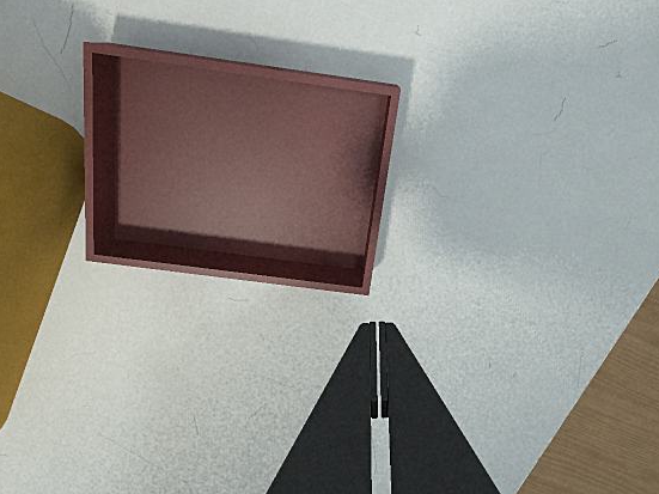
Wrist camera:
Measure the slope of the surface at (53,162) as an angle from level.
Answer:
90°
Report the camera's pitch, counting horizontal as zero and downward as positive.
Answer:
70°
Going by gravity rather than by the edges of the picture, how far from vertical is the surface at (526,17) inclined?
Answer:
90°
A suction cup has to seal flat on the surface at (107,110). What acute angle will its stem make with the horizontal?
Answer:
0°
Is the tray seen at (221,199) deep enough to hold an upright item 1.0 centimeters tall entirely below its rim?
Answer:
Yes
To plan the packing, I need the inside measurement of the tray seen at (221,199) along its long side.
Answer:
8.3 centimeters
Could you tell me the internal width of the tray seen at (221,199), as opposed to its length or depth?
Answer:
6.0 centimeters
